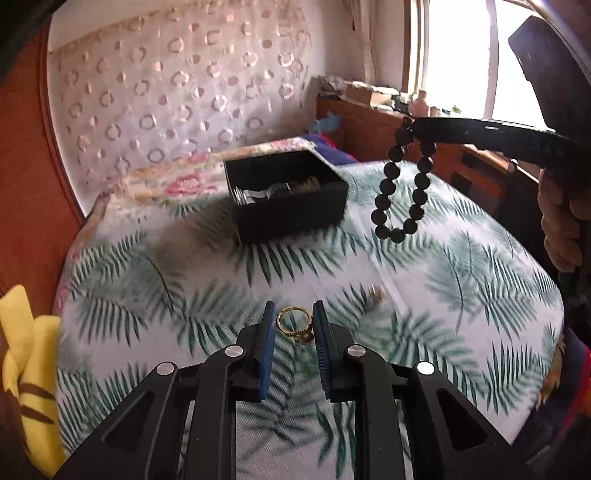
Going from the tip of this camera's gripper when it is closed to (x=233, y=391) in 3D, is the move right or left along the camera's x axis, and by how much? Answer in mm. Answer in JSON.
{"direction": "left", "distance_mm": 21}

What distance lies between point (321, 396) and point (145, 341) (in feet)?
0.513

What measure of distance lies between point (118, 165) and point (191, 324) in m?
2.086

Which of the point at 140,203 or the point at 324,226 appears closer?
the point at 324,226

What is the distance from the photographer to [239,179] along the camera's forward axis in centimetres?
30.7

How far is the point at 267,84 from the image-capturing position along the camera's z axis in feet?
5.291

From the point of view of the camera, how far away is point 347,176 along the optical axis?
1.239 ft

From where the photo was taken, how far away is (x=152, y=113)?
4.382 feet

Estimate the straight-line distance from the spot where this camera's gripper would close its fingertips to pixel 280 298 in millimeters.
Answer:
72

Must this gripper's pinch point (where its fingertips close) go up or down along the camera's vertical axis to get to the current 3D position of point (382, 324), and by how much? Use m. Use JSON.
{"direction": "down", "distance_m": 0.028}

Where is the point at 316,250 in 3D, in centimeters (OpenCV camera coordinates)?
(2.3, -0.1, 24.5)

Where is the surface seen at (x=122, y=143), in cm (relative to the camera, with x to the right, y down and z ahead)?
(-145.5, -91.1, 134.3)

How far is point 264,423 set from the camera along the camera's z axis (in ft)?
0.401

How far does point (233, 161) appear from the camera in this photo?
0.293 metres

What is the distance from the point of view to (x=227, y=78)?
56.73 inches

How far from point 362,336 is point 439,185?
1.215 ft

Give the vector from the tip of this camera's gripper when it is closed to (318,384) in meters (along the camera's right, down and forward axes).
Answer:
(0.017, 0.062, 0.014)

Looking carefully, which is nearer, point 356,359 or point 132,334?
point 356,359

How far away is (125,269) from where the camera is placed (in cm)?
22.0

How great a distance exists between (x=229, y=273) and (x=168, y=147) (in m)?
1.952

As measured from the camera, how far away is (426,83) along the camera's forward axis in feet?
4.317

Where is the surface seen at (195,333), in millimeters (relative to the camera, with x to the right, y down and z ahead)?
(-85, 70, 171)

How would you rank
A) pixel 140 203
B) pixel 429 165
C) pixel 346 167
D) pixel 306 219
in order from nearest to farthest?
pixel 429 165
pixel 306 219
pixel 346 167
pixel 140 203

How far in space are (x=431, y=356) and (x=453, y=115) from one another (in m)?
1.741

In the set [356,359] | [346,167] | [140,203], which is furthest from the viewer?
[140,203]

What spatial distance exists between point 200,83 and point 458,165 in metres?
1.976

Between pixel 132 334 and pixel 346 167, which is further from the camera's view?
pixel 346 167
